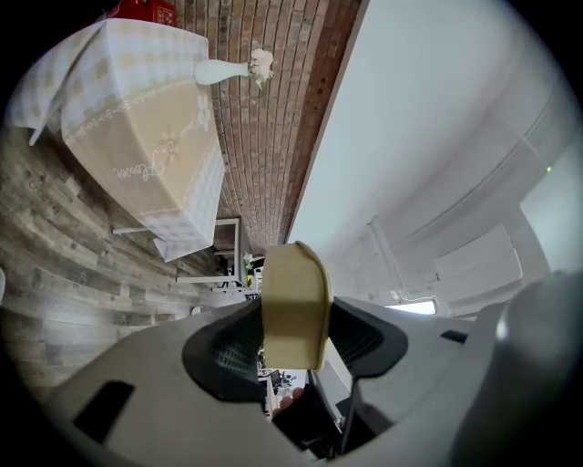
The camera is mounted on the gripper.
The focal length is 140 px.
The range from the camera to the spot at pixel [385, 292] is 2.14 meters.
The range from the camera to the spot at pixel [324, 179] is 1.21 meters.
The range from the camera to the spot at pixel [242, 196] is 1.42 meters.
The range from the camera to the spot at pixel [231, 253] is 2.65 meters.
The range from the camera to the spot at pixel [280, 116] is 0.77 meters.
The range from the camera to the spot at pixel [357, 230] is 2.44 meters.
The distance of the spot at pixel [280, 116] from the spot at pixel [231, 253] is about 2.52 meters.
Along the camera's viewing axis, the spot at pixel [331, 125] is 0.76 meters out.
